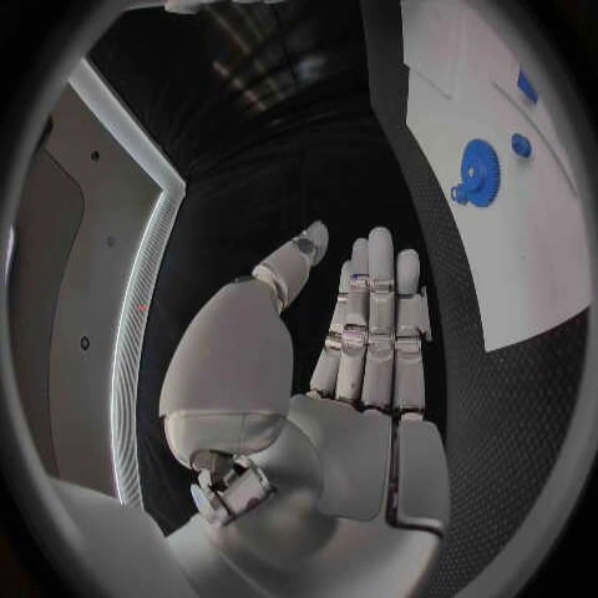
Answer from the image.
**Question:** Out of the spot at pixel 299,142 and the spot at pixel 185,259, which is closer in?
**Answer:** spot at pixel 299,142

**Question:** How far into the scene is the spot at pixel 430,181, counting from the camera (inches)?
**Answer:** 8.6

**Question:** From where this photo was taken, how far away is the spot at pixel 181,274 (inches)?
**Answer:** 42.5

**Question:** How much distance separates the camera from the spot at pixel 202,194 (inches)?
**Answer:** 49.1

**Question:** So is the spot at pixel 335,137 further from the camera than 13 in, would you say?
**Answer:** yep

